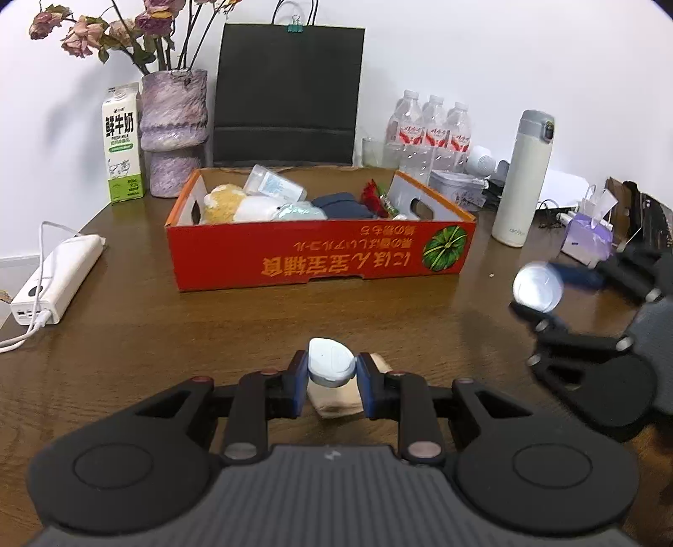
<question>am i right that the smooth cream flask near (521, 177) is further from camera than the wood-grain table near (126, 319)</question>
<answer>Yes.</answer>
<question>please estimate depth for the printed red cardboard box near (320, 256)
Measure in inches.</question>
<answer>11.8 inches.</answer>
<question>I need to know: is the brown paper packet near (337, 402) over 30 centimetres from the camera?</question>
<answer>No.</answer>
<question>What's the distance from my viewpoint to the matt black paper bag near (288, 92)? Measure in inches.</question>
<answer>18.3 inches.</answer>
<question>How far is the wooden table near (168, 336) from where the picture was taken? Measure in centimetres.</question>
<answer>23.4 centimetres.</answer>
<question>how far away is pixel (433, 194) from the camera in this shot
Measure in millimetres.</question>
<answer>412 millimetres.</answer>
